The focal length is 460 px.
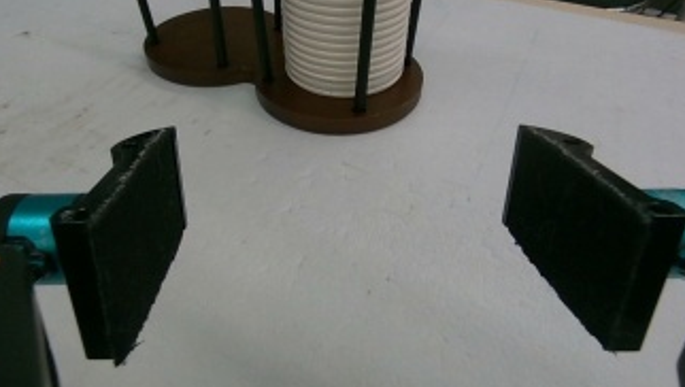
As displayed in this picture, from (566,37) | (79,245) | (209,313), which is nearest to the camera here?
(79,245)

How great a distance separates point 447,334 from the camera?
0.588 feet

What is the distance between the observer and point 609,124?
0.921 ft

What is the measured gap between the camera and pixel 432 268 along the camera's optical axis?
201 mm

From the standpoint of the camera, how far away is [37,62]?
12.58 inches

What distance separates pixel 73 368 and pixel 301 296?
0.288 feet

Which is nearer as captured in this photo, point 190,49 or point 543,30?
point 190,49

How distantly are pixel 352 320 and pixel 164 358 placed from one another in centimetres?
7.1

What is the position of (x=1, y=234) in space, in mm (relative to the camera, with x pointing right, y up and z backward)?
(-58, -7, -74)

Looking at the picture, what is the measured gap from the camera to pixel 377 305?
18.7 centimetres

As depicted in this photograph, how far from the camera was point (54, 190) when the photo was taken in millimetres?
226

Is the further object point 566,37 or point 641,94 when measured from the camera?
point 566,37

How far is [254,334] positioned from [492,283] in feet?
0.325

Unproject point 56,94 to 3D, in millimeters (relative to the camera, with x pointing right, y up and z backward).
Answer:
(-190, 66, -291)

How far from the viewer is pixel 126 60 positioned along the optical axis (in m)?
0.325

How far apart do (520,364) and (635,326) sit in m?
0.100

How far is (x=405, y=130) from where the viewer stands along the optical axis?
0.271m

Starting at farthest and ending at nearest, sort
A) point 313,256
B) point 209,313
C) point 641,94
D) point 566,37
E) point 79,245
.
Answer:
point 566,37, point 641,94, point 313,256, point 209,313, point 79,245

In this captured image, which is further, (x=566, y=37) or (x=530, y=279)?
(x=566, y=37)

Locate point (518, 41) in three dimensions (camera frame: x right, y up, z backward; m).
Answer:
(0.132, 0.115, -0.356)

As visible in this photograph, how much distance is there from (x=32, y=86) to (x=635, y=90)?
39.9 cm

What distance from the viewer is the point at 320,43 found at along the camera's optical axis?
252 millimetres

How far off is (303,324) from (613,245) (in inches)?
4.86
